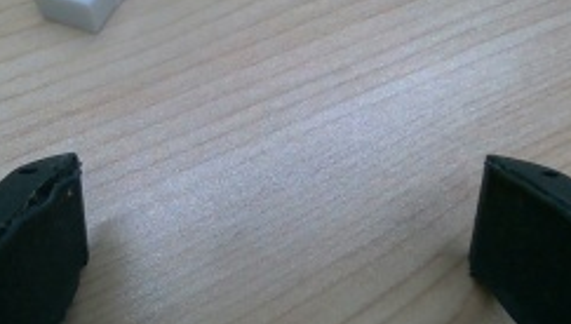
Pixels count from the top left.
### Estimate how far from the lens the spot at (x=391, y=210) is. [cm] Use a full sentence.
From the lens, the spot at (x=391, y=210) is about 11.1 cm away.

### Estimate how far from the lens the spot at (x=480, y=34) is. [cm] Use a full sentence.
From the lens, the spot at (x=480, y=34) is about 13.6 cm away.

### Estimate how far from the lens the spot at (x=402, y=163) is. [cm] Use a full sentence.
From the lens, the spot at (x=402, y=163) is about 11.6 cm away.

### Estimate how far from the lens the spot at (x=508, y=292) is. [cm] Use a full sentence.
From the lens, the spot at (x=508, y=292) is about 8.5 cm away.

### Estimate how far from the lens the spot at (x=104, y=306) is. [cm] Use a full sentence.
From the lens, the spot at (x=104, y=306) is about 9.5 cm away.

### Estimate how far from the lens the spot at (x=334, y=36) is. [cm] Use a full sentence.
From the lens, the spot at (x=334, y=36) is about 13.2 cm away.

